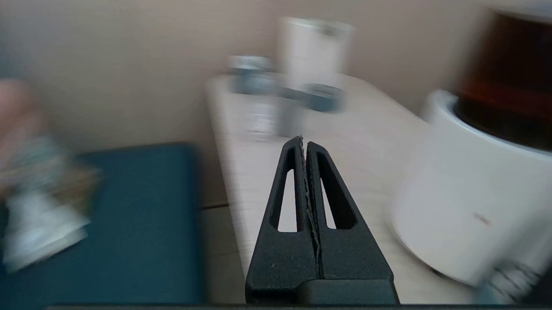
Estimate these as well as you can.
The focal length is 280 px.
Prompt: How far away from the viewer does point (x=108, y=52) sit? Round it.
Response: 102 cm

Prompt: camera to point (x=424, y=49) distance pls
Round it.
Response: 142 cm

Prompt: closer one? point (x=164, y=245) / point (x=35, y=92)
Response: point (x=164, y=245)

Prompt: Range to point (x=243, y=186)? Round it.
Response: 60 cm

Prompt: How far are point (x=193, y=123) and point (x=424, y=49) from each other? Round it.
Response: 120 cm

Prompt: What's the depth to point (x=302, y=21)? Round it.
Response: 93 cm

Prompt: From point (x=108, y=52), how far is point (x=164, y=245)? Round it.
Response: 73 cm

